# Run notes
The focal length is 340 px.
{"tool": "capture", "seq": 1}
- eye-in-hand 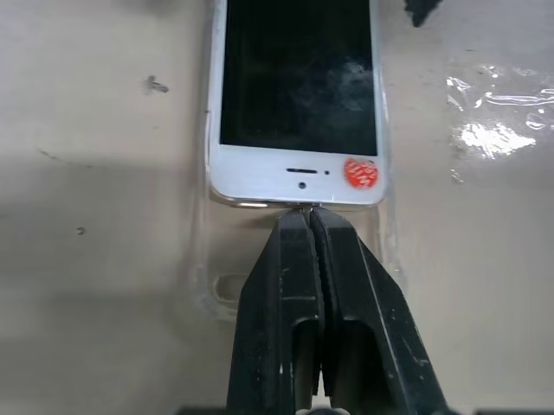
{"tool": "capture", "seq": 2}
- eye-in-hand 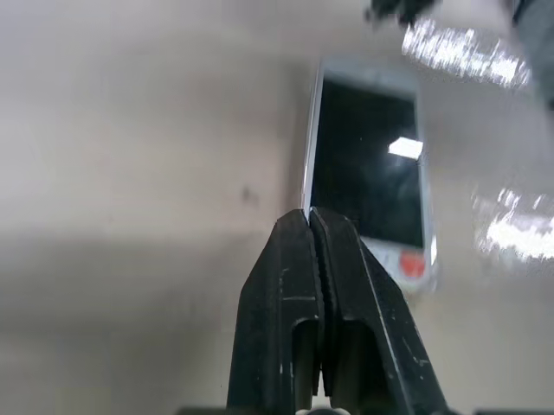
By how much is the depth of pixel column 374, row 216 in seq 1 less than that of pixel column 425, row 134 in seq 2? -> 7.6 cm
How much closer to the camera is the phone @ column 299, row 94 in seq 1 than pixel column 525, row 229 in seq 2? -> 5.9 cm
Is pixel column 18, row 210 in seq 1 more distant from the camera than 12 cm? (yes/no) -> No
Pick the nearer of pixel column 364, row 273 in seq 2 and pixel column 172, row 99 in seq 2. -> Pixel column 364, row 273 in seq 2
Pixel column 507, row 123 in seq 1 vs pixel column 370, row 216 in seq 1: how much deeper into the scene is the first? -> 2.4 cm
